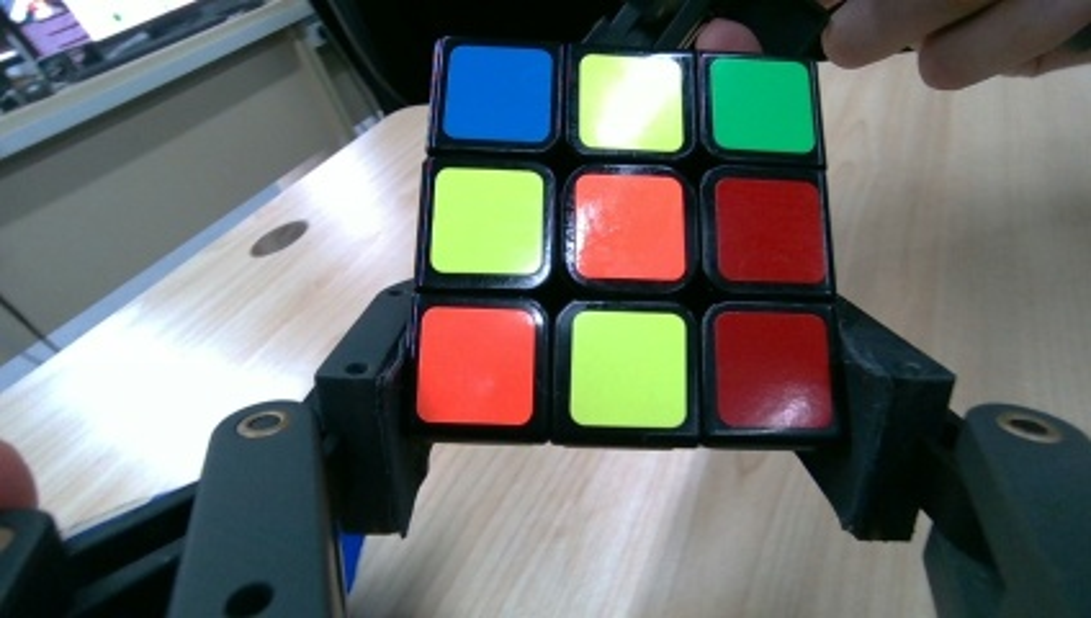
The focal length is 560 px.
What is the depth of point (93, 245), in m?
1.28
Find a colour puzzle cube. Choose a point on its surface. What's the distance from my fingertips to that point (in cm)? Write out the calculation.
Where the fingertips would meet: pixel (594, 318), depth ≈ 11.2 cm
Colour puzzle cube: pixel (623, 325), depth ≈ 7.9 cm
Forward = object depth − fingertip depth = 7.9 − 11.2 = -3.3 cm
Right of the fingertips ≈ 0.1 cm
Down from the fingertips ≈ 0.0 cm
Straight-line distance = √(forward² + right² + down²) = √((-3.3)² + 0.1² + 0.0²) = 3.3 cm
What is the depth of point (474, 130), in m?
0.09
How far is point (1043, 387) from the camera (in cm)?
17.2
